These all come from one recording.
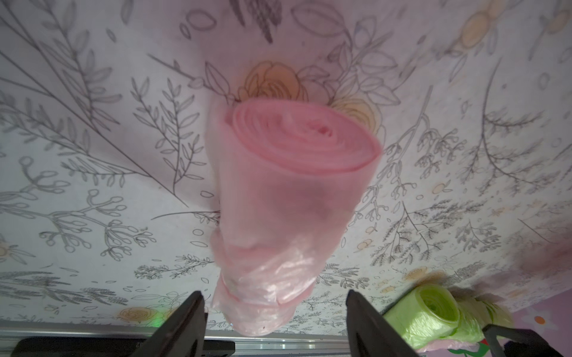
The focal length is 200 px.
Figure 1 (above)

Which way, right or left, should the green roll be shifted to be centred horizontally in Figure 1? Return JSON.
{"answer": "left"}

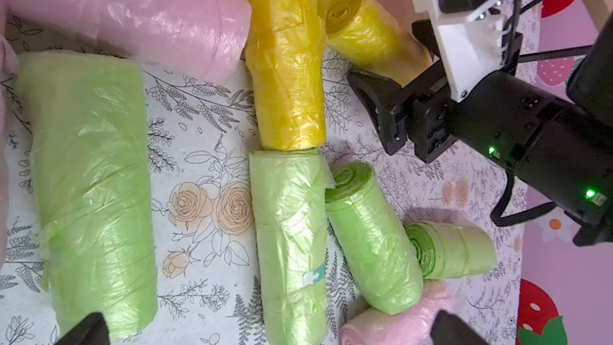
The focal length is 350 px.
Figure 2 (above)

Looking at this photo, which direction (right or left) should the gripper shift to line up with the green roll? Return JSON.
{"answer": "left"}

